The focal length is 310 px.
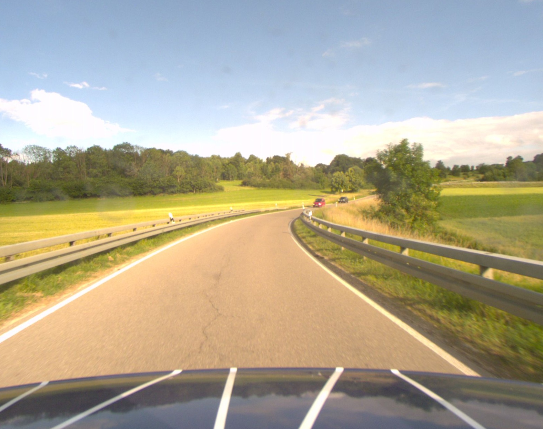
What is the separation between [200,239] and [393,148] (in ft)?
60.4

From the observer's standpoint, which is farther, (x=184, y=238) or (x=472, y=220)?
(x=472, y=220)

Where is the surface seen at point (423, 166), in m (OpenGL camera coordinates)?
(10.73, 3.49, -24.31)

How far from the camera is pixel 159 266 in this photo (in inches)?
330

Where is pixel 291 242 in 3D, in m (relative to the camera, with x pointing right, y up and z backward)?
(0.73, -1.22, -13.76)

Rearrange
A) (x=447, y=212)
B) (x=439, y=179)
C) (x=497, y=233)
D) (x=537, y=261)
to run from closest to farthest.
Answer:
1. (x=439, y=179)
2. (x=537, y=261)
3. (x=497, y=233)
4. (x=447, y=212)

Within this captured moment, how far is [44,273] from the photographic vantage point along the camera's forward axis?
5.33 metres

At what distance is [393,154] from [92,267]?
22.5 metres

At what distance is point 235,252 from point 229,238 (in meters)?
4.70

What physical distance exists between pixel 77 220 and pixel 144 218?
51.9 ft

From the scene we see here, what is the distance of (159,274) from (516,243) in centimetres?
3910

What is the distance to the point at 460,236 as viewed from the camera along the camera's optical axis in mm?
37450

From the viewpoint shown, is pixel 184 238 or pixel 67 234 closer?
pixel 184 238

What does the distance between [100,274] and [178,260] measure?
8.00ft

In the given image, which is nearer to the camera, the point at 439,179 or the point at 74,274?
the point at 74,274

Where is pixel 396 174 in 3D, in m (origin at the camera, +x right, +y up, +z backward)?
(8.67, 2.84, -23.73)

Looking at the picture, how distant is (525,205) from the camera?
8135 cm

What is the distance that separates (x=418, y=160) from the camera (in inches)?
954

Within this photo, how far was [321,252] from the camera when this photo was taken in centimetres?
1088

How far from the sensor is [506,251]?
100 feet

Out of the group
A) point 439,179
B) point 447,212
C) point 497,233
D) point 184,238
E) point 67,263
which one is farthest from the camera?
point 447,212

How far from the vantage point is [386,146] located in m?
26.2

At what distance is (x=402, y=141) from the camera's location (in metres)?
24.7
